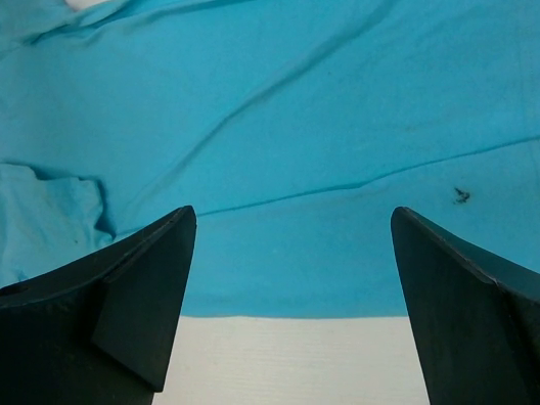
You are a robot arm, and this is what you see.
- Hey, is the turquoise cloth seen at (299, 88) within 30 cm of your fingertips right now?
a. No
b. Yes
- b.
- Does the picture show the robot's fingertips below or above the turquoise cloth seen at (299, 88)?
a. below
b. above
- a.
